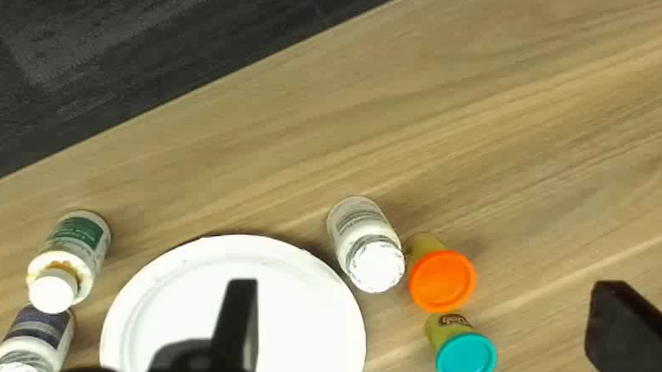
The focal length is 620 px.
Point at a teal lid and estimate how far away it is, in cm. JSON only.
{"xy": [465, 354], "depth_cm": 51.1}
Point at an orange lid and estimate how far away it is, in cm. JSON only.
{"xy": [443, 272], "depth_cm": 47.3}
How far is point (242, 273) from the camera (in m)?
0.504
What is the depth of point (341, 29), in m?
0.445
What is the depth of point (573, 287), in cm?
55.7
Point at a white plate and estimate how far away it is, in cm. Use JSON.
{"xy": [165, 308], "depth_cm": 49.3}
